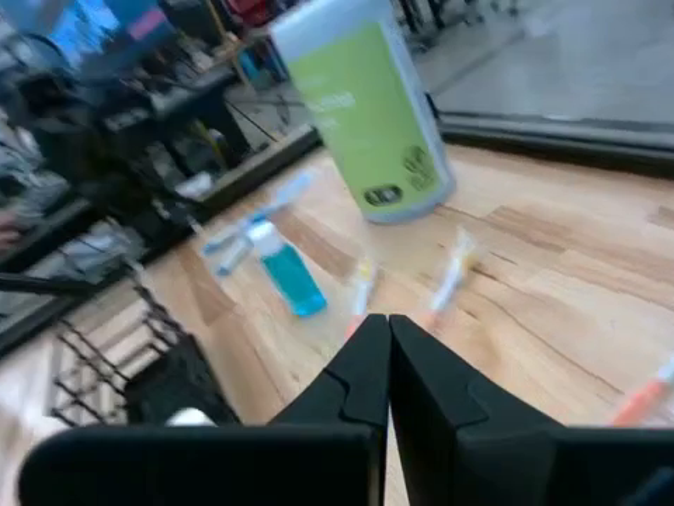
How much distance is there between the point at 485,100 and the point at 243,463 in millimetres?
3303

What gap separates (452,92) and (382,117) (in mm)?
3287

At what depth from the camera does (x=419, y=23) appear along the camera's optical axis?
193.13 inches

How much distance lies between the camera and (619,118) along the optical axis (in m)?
2.122

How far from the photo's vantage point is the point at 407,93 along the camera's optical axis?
412 mm

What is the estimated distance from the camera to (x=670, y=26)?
265.5cm

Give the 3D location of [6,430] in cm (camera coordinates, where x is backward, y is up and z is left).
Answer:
(-49.1, -19.2, 35.6)

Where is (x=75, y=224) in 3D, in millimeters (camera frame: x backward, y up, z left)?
(-1039, 66, 595)

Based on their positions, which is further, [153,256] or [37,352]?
[153,256]

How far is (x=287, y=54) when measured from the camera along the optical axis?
399 millimetres

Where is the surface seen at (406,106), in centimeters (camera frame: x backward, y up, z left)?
(-41.5, 13.4, -6.4)

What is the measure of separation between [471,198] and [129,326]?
16.85 inches

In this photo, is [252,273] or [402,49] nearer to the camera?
[402,49]

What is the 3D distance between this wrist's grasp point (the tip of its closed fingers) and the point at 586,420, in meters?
0.179

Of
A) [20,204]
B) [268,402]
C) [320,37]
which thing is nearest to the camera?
[268,402]

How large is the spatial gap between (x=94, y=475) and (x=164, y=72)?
122.2cm

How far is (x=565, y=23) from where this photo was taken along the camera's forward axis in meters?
3.474

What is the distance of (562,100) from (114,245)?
99.24 inches

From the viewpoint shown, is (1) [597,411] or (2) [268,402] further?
(2) [268,402]

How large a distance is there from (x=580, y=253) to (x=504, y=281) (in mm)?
56

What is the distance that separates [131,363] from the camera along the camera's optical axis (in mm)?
484

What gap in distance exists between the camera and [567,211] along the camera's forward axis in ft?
1.192

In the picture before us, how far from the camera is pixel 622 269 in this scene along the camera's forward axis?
294mm

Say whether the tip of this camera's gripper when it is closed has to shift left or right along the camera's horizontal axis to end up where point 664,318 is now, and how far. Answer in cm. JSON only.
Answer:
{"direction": "right", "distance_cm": 17.4}

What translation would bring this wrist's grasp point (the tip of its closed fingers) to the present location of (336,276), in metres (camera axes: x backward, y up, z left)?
(-0.334, -0.003, 0.012)

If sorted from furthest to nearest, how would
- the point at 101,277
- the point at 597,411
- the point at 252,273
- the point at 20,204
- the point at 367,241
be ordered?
the point at 20,204 > the point at 101,277 > the point at 252,273 > the point at 367,241 > the point at 597,411

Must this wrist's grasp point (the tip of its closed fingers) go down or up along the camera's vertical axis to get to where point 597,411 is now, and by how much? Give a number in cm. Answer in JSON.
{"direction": "down", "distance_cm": 6.2}
